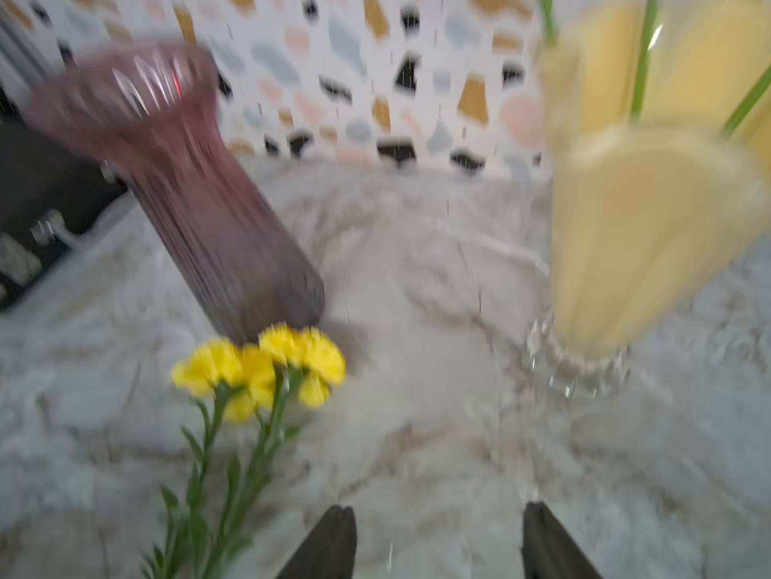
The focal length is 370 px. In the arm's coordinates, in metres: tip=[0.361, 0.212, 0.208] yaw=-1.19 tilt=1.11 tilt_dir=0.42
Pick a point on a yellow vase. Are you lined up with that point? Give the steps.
Yellow vase: pixel (648, 226)
Going straight down, the gripper lands at: (463, 577)
Gap right in the image ≈ 0.087 m
Gap up in the image ≈ 0.105 m
Image right, in the arm's axes = (cos(yaw), sin(yaw)) = (cos(-1.19), sin(-1.19)) = (0.372, -0.928)
Image up, in the arm's axes = (-sin(yaw), cos(yaw)) = (0.928, 0.372)
Move = gap right × image right + gap up × image up = 0.087 × (0.372, -0.928) + 0.105 × (0.928, 0.372) = (0.130, -0.042) m
Goal = tip + move = (0.361, 0.212) + (0.130, -0.042) = (0.491, 0.170) m
Length of the move = √(0.130² + (-0.042)²) = 0.137 m
Lined up (within 0.02 m)? 0.137 ≥ 0.02, so no
